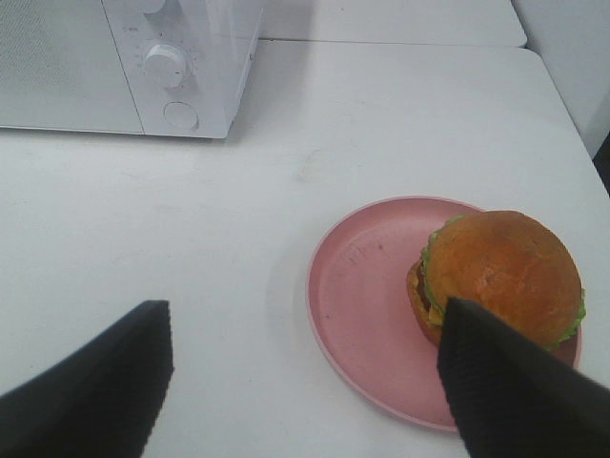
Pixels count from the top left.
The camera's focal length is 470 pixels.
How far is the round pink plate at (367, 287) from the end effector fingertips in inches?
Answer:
11.7in.
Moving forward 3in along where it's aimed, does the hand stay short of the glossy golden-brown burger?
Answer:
Yes.
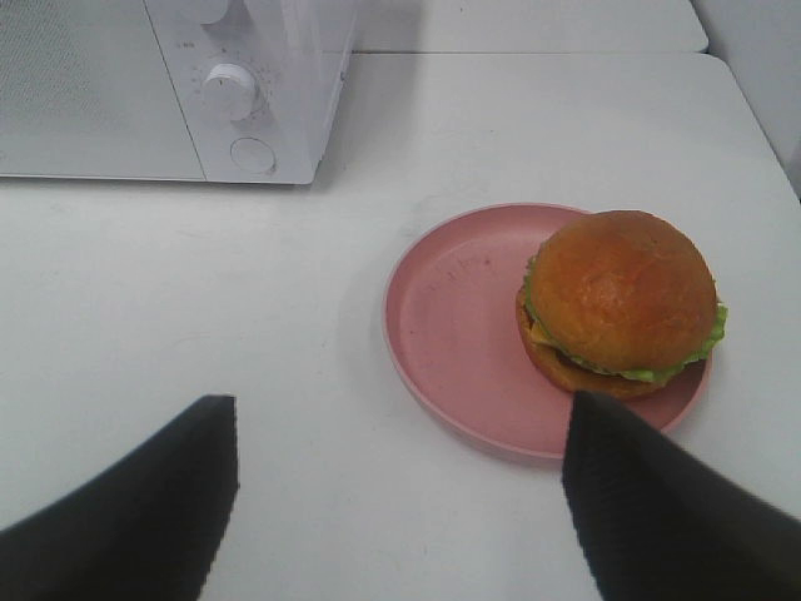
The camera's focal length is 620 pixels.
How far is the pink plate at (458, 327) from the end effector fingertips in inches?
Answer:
12.7in.
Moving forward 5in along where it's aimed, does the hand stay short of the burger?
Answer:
Yes.
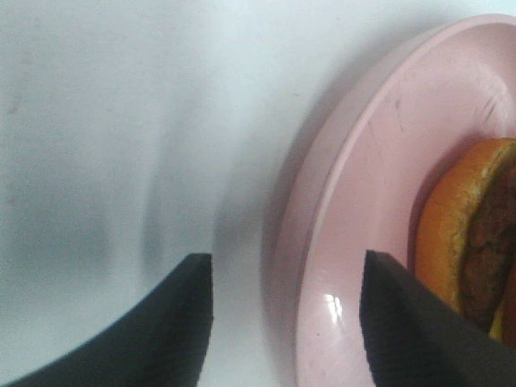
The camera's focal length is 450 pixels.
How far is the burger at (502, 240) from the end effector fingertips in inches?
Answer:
4.0in.
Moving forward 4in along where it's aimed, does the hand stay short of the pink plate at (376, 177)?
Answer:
No.
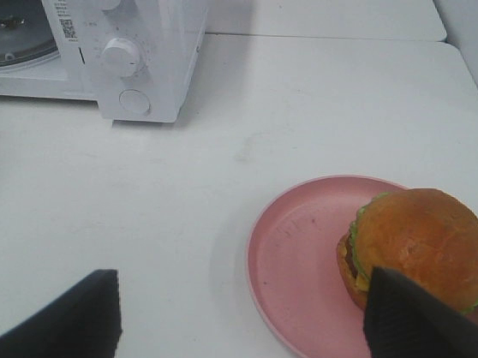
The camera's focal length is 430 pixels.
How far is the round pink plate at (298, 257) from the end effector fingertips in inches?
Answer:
11.7in.
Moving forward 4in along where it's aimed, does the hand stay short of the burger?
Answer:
Yes.
